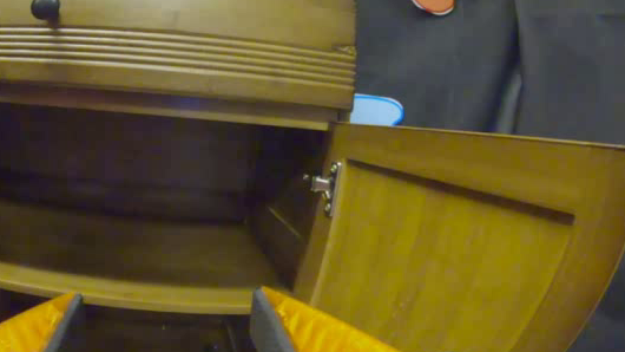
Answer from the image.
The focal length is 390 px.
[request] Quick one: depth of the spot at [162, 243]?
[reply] about 500 millimeters
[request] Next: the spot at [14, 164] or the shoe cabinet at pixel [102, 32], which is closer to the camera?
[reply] the shoe cabinet at pixel [102, 32]
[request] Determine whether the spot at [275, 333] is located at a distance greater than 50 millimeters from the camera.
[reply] yes
